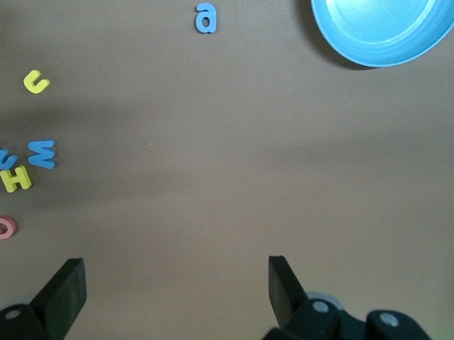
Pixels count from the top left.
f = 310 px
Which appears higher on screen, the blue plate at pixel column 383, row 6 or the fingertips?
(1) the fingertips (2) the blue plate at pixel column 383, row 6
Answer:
(2) the blue plate at pixel column 383, row 6
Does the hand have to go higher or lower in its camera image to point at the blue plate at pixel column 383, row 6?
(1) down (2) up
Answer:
(2) up
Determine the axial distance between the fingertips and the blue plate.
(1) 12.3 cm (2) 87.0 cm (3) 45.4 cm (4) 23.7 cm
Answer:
(4) 23.7 cm
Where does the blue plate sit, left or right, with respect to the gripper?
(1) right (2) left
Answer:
(1) right
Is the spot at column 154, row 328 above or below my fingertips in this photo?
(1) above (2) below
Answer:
(2) below
